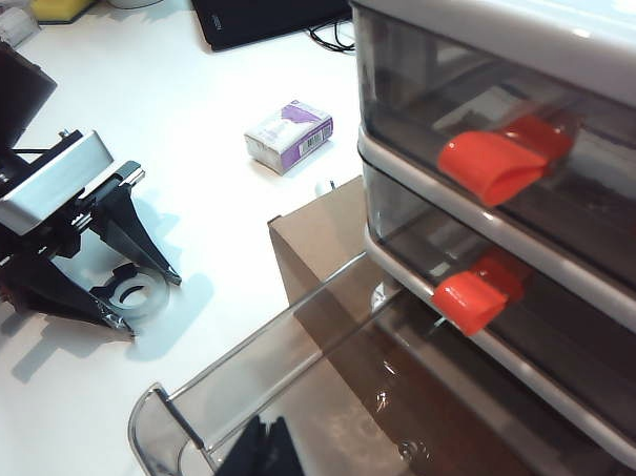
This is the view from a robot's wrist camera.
1. Should the TCP slide left or right to align with the tape @ x=139, y=293?
Options: left | right
left
2. How far ahead along the tool axis is the tape @ x=139, y=293 from the TCP?
Options: 23.6 centimetres | 49.3 centimetres | 11.3 centimetres | 5.4 centimetres
23.6 centimetres
